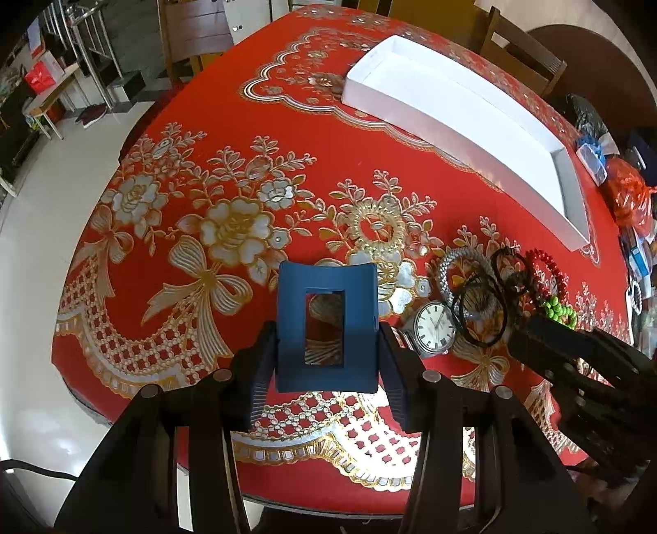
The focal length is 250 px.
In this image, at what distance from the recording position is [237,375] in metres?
0.079

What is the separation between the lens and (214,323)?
0.143m

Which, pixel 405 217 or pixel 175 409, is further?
pixel 405 217

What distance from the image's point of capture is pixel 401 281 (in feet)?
0.543

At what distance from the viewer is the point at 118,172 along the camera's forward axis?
0.540 ft

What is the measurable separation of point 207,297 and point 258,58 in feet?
0.979

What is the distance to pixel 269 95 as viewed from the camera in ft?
0.680

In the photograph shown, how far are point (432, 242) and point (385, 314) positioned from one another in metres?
0.068

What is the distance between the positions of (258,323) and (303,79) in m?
0.255

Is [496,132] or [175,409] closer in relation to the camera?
[175,409]

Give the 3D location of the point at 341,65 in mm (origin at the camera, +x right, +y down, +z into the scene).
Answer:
(20, -256, 242)

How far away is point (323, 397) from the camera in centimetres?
13.8

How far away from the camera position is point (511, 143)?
24.1cm

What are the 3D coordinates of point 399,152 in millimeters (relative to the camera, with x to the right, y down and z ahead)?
(66, -103, 201)

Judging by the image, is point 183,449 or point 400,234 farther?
point 400,234

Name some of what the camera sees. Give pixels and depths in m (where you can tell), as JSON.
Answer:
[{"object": "orange bag", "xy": [628, 197]}, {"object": "blue box", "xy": [328, 288], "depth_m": 0.118}, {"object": "watch", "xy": [435, 328], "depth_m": 0.149}]

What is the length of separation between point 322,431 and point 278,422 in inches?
1.08

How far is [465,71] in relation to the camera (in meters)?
0.248
